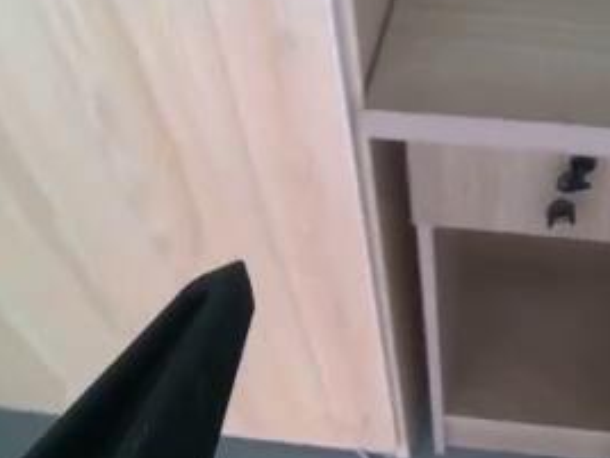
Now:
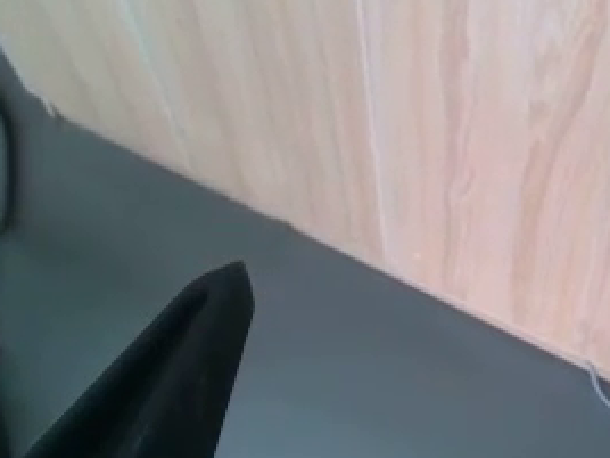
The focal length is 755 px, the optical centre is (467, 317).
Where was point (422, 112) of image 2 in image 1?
[42, 272]
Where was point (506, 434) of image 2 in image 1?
out of view
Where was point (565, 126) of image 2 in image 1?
[197, 250]
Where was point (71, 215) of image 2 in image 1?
out of view
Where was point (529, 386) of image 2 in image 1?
out of view
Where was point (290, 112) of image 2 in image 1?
out of view
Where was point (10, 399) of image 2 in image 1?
out of view
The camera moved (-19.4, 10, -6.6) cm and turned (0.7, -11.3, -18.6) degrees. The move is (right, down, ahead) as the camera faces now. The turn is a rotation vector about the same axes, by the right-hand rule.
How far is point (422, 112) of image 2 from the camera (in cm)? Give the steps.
Match in image 1: (42, 272)
Lens distortion: small
With the camera's turn undone = (42, 272) rotated by (-0.7, 11.3, 18.6) degrees = (250, 185)
Shift in x = 250 - 422 = -172 px
Pixels from centre = 250 - 467 = -217 px
Depth = (focal length * move right - pixels from centre * move ahead) / shift = (755 * (-19.4) - (-217) * (-6.6)) / (-172) = (-14647 - 1432.2) / (-172) = -16079.2 / (-172) = 93.5 cm
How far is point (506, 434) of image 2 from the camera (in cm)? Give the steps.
Match in image 1: out of view, so can't triangulate
Depth by eye: about 116.7 cm
